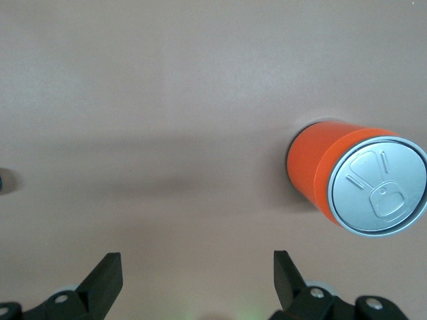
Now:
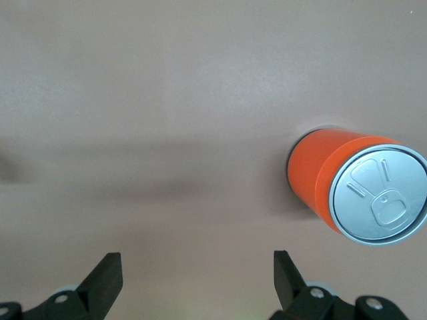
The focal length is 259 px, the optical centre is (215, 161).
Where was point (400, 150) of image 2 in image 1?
[399, 142]
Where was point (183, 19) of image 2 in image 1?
[182, 10]
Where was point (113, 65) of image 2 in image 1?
[112, 57]
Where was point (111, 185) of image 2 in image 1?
[111, 178]
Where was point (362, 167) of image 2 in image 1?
[361, 159]
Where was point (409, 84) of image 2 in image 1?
[409, 76]
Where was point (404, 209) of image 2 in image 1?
[402, 201]
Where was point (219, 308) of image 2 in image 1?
[219, 299]
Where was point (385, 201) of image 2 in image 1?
[383, 192]
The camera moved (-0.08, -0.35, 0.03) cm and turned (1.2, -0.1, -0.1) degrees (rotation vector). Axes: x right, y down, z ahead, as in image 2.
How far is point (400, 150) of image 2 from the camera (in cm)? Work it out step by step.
Match in image 1: (399, 142)
Lens distortion: small
With the camera's turn undone = (399, 142) rotated by (-1.2, 0.1, 0.1) degrees = (399, 148)
Parallax in y = 148 - 150 = -2 px, too small to triangulate
Depth ~ 38.1 cm
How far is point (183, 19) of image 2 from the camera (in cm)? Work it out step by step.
Match in image 1: (182, 10)
Lens distortion: small
With the camera's turn undone = (182, 10) rotated by (-1.2, 0.1, 0.1) degrees = (183, 17)
Parallax in y = 17 - 19 = -2 px, too small to triangulate
Depth ~ 52.9 cm
